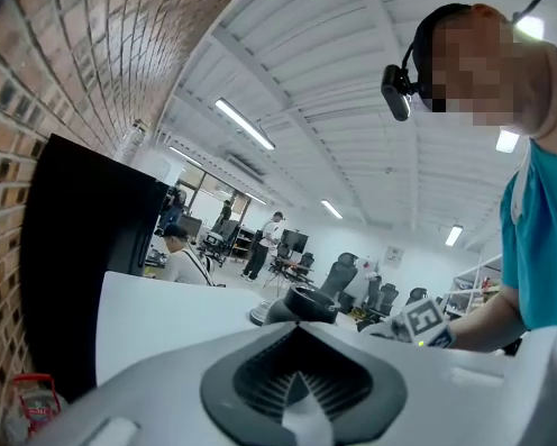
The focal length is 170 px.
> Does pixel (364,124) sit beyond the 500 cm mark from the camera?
no
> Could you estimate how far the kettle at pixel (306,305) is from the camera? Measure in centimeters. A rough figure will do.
About 24 cm.
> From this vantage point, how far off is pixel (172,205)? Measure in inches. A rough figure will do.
Estimated at 165 in.
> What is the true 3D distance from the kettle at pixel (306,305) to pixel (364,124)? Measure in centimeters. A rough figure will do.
It comes to 259 cm.
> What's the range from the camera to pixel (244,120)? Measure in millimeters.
Pixel (244,120) sits about 2403 mm away.
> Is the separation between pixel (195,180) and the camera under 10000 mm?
yes
